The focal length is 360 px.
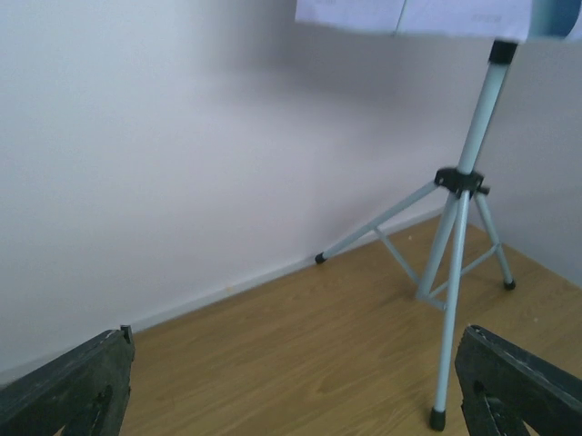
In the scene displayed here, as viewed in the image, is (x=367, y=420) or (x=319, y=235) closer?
(x=367, y=420)

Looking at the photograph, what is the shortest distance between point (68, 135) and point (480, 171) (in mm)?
852

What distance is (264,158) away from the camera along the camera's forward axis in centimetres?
57.1

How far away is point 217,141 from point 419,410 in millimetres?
467

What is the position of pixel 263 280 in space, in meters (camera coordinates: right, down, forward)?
(-0.050, 0.111, 0.679)

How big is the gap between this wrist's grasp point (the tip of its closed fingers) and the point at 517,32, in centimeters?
36.5

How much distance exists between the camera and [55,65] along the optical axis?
0.373 m

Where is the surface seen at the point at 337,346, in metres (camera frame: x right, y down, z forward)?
(0.076, 0.196, 0.560)

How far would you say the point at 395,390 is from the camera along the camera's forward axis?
50.3cm

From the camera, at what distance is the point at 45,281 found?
0.482 metres

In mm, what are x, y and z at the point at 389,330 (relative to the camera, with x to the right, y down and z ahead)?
(166, 180, 589)

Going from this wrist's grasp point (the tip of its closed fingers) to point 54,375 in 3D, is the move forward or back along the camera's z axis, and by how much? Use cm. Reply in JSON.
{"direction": "back", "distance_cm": 2.8}

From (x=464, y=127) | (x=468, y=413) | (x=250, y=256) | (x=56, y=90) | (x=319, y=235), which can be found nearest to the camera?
(x=468, y=413)

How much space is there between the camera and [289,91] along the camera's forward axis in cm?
53.3

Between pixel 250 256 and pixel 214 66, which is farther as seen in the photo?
pixel 250 256

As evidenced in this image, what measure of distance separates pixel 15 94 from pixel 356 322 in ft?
1.813

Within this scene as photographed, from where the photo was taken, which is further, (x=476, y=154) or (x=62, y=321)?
(x=62, y=321)

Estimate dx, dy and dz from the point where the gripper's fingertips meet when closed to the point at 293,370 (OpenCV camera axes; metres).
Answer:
(0.005, 0.184, 0.428)

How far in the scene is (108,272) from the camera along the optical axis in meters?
0.526

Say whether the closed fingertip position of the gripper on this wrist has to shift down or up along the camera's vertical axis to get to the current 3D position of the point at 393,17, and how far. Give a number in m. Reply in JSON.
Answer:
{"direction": "up", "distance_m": 0.219}

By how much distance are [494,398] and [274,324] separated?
534 mm

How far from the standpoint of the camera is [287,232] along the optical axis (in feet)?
2.241

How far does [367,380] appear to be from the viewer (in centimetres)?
51.3

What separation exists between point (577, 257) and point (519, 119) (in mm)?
310

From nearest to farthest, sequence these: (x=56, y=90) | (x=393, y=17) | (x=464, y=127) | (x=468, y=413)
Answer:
(x=468, y=413) < (x=393, y=17) < (x=56, y=90) < (x=464, y=127)

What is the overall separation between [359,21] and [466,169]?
0.805 feet

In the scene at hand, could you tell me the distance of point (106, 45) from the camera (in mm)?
388
